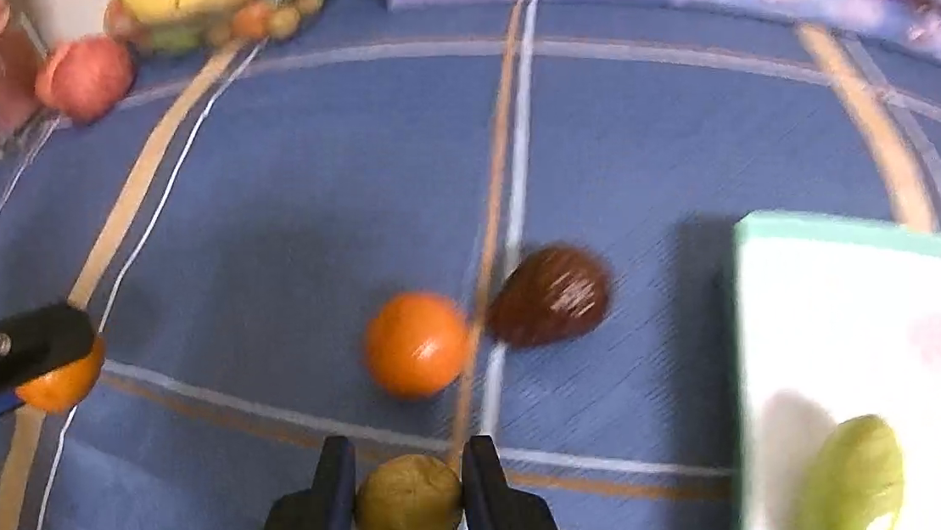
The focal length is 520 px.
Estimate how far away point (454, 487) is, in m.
0.116
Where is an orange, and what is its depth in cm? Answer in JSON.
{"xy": [416, 337], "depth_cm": 16.3}
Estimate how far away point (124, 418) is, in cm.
20.8
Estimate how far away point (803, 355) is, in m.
0.147
